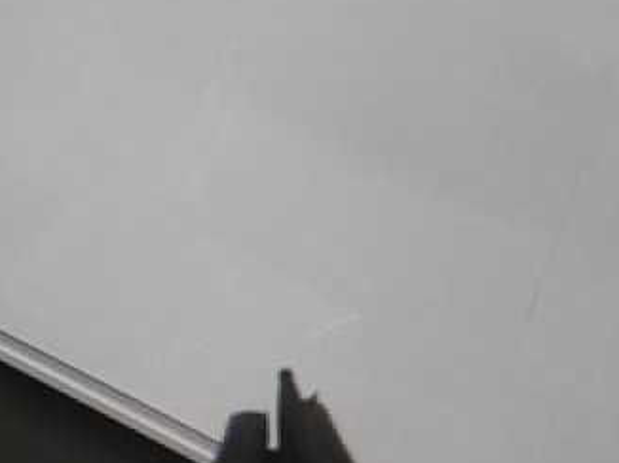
Relative to the camera, the spot at pixel (357, 317) sits at a depth of 0.443 m.
The spot at pixel (6, 88) sits deeper in the scene than the spot at pixel (412, 59), by 0.063 m.
Looking through the camera, the spot at pixel (356, 393) is about 0.456 m away.
A straight line from the spot at pixel (6, 88) to the spot at pixel (412, 59) would be 0.204 m long.
Relative to the camera, the spot at pixel (359, 73) sits at a depth of 0.404 m.
